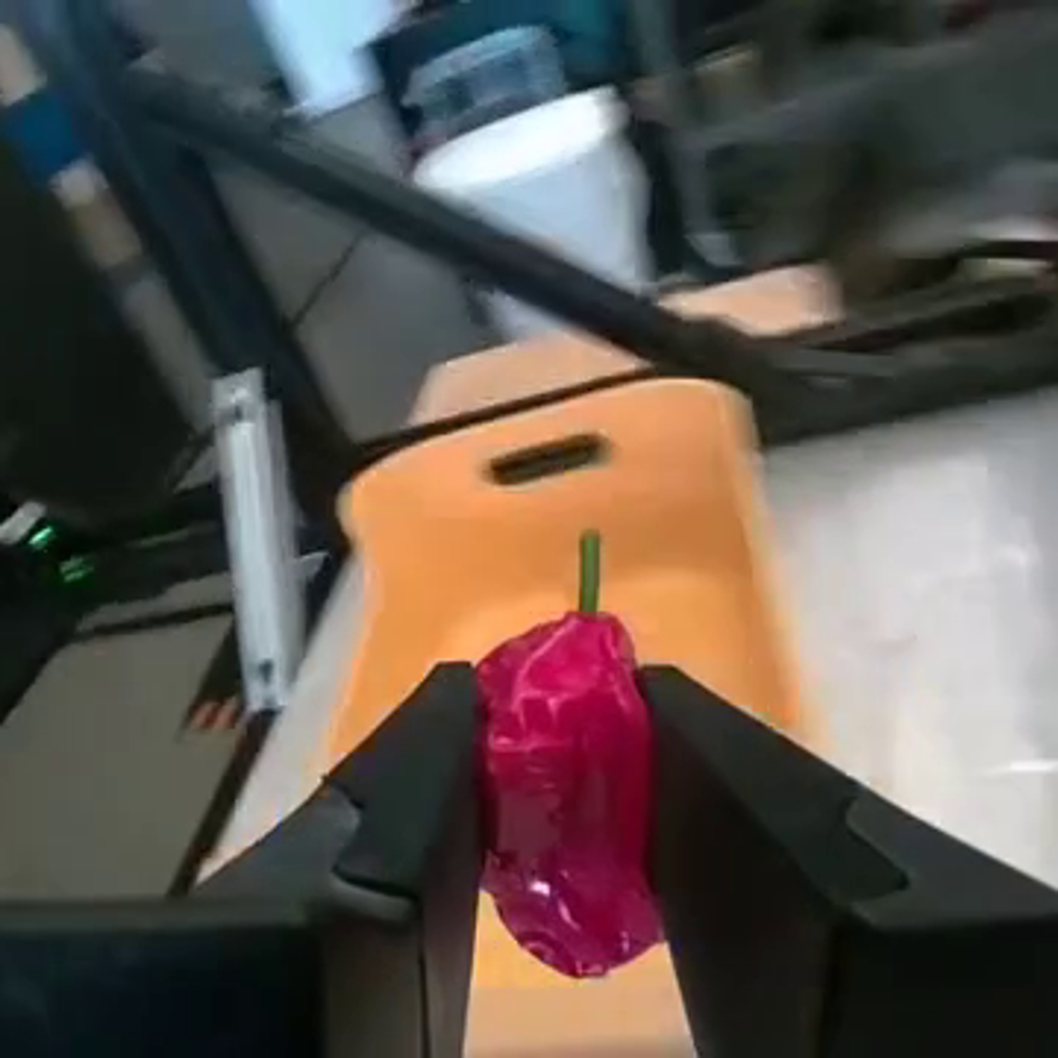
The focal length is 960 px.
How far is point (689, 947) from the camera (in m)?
0.085
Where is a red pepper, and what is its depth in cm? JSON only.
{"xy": [565, 706], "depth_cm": 9.6}
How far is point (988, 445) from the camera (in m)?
0.366
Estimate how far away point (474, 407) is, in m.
0.566
